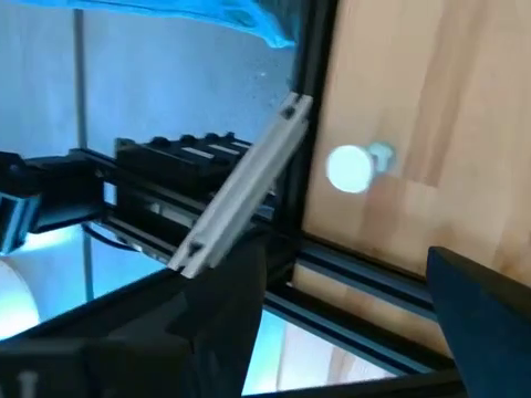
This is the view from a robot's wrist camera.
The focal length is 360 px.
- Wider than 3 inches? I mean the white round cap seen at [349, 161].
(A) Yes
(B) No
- B
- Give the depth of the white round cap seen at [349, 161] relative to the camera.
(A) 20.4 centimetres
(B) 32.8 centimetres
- A
